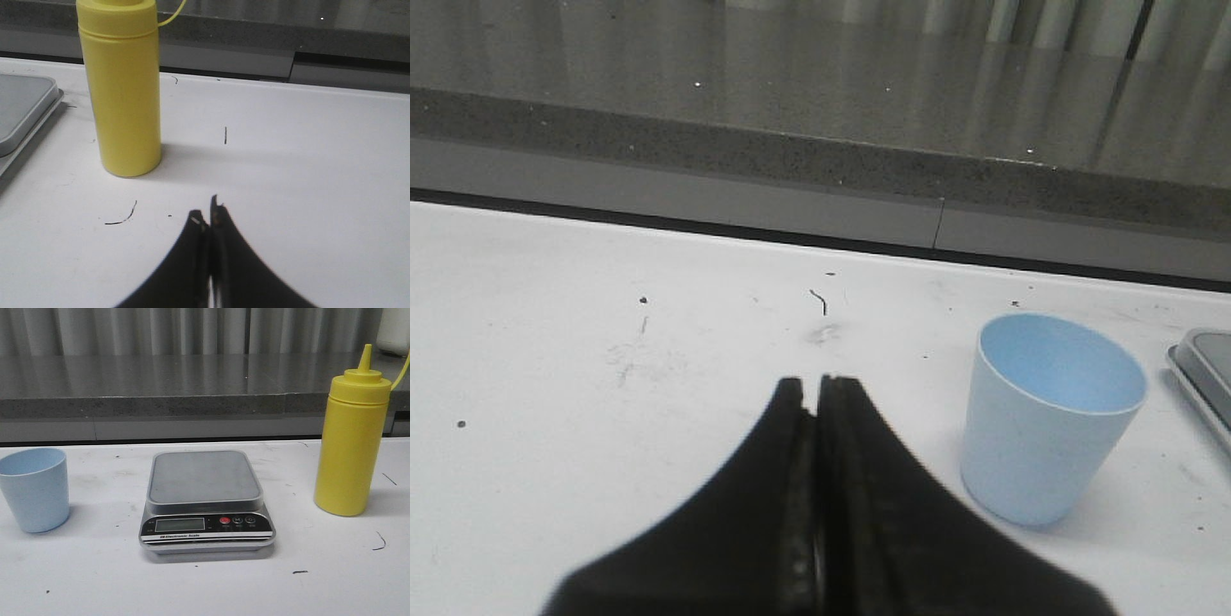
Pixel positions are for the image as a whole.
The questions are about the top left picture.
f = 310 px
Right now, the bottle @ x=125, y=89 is 18 centimeters from the gripper tips.
